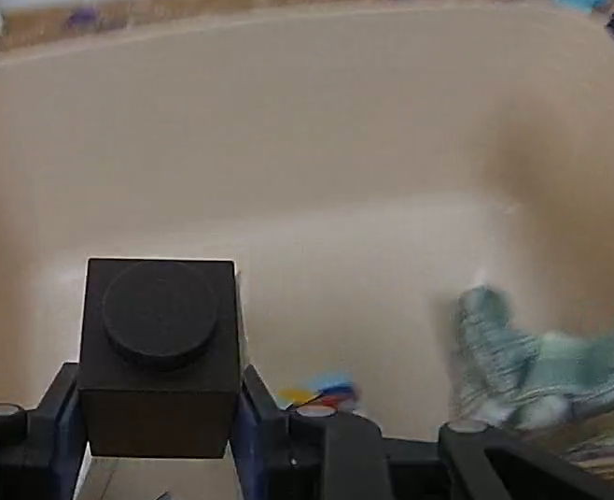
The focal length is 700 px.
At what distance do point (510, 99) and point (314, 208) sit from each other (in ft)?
0.362

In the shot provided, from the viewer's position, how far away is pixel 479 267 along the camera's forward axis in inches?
13.48

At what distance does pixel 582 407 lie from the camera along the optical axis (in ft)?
0.773

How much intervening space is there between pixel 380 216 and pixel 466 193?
4.9 cm

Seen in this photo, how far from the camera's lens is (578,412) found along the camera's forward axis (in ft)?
0.775

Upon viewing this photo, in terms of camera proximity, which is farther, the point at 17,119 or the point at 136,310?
the point at 17,119

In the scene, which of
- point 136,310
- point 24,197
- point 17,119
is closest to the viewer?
point 136,310

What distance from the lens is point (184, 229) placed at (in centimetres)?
32.5

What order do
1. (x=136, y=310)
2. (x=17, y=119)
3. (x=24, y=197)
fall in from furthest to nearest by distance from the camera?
1. (x=24, y=197)
2. (x=17, y=119)
3. (x=136, y=310)

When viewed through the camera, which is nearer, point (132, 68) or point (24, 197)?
point (132, 68)

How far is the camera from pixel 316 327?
0.313 metres

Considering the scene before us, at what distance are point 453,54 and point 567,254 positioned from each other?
4.72 inches

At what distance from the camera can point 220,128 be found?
0.291 metres

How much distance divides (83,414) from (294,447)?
0.047 m

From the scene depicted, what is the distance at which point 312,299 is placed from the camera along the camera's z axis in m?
0.322

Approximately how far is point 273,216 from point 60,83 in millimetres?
125

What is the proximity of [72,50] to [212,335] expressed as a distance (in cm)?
15.7

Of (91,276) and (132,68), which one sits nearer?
(91,276)

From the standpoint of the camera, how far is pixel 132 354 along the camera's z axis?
5.04 inches

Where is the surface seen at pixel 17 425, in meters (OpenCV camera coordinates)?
(-0.046, 0.030, 0.105)

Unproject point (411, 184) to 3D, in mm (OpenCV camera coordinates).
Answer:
(53, -32, 347)

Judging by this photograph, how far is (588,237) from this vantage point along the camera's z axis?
0.334 m

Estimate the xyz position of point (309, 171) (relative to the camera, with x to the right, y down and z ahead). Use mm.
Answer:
(1, -36, 323)
